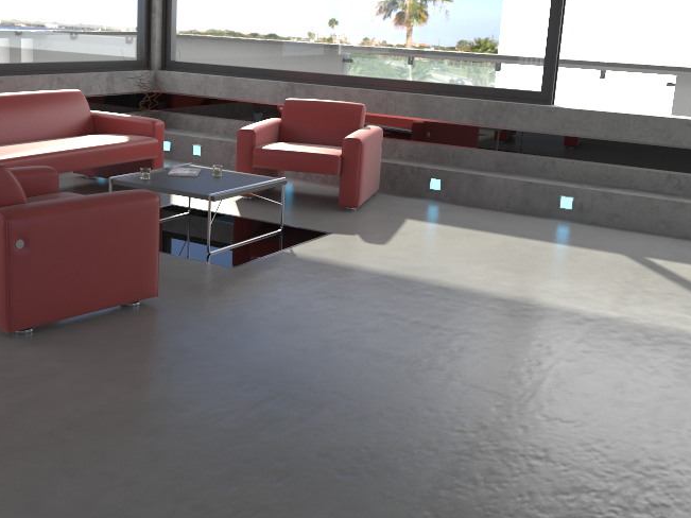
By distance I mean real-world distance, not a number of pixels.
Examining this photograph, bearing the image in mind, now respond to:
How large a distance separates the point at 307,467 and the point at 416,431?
1.99 feet

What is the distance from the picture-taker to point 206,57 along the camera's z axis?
1087 cm

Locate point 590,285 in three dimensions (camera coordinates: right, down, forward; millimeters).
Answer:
(1657, 174, 6558)

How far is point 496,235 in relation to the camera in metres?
7.89

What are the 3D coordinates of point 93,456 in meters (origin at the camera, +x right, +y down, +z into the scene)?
(-0.97, 0.76, 3.59)

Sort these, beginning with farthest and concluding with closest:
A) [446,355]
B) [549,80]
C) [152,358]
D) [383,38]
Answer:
1. [383,38]
2. [549,80]
3. [446,355]
4. [152,358]

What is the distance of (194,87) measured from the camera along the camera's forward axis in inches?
425

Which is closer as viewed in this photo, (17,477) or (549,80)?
(17,477)

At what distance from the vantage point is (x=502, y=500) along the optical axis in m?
3.54

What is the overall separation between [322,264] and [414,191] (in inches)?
117

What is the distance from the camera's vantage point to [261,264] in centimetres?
649

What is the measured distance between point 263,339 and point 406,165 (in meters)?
4.63

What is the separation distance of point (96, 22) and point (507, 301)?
6.32m

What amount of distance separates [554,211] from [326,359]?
4515mm

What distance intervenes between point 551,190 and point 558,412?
4636 mm

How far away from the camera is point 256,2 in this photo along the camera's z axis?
34.2ft

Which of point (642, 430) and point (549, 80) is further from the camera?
point (549, 80)

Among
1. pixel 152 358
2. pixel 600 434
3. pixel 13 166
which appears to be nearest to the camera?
pixel 600 434

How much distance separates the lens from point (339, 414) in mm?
4160

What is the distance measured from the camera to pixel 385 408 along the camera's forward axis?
14.0ft

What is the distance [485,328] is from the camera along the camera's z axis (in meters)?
5.48

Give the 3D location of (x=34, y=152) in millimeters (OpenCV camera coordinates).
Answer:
(-2491, -854, 7359)

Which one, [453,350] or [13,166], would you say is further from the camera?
[13,166]
